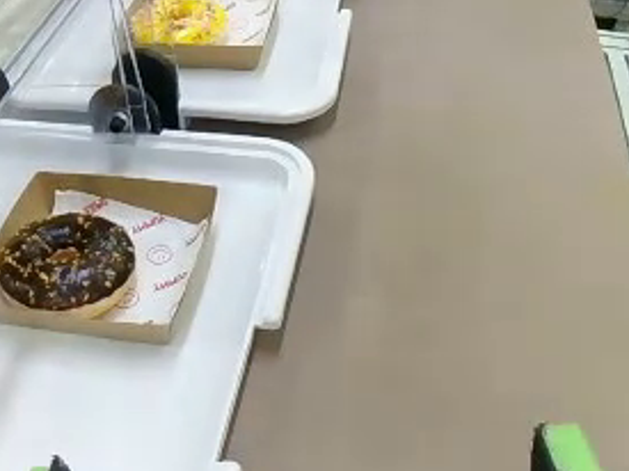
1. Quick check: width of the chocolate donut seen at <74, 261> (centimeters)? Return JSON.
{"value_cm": 8.8}
